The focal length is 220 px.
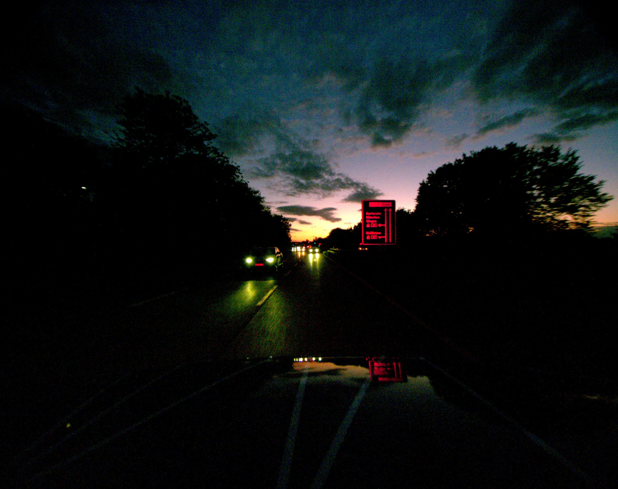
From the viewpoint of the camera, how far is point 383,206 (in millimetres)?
15810

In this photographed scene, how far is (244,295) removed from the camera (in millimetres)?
7824

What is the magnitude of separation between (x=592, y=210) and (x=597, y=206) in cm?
89

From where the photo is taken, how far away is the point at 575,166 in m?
18.4

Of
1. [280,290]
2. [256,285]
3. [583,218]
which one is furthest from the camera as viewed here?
[583,218]

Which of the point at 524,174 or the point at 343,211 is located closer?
the point at 343,211

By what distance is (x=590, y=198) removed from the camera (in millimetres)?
16909

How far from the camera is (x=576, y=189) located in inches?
706

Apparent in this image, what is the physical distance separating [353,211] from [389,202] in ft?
8.85

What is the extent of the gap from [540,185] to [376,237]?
14.3 meters

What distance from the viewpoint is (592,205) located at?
1746 centimetres

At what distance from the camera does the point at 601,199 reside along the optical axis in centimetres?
1664

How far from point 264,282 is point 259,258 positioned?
3.42 m

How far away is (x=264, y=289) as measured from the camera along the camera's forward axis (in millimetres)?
8752

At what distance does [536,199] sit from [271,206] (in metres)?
44.2

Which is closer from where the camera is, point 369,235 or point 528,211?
point 369,235

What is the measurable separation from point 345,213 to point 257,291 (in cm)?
1000

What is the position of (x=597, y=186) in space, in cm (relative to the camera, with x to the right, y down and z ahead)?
(2343, -490, 1772)

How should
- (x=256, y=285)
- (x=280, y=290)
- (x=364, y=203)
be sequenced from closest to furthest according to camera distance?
(x=280, y=290) → (x=256, y=285) → (x=364, y=203)

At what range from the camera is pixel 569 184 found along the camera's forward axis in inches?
721

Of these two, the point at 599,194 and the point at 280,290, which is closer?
the point at 280,290

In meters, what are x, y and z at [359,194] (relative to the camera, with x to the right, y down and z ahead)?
(3.56, -3.79, 15.70)

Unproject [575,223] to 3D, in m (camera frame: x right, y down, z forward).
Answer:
(23.66, -2.10, 19.35)
